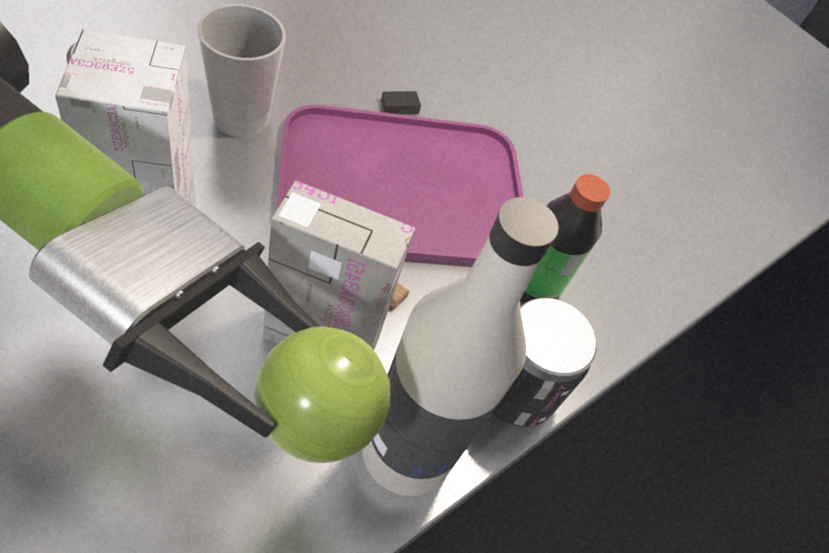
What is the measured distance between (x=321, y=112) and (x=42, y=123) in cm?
40.6

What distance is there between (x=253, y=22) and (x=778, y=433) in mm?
1337

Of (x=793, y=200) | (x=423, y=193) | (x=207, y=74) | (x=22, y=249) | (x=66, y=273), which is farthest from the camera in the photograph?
(x=793, y=200)

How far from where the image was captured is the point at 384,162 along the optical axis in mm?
768

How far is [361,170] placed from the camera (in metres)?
0.754

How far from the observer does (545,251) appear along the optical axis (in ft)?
1.165

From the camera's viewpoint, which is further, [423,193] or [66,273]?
[423,193]

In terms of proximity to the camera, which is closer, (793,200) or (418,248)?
(418,248)

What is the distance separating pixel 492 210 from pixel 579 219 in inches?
6.30

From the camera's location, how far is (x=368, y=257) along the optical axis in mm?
493

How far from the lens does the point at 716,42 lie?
3.385 ft

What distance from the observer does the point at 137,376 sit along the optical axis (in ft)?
1.918

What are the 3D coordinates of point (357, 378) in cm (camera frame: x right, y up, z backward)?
(-3.0, -5.4, -38.8)

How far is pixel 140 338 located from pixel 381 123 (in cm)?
48.7

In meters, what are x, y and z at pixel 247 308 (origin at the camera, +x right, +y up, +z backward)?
(-0.146, -0.028, -0.639)

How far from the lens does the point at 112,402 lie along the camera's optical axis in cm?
56.9

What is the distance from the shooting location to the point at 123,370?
1.919 feet
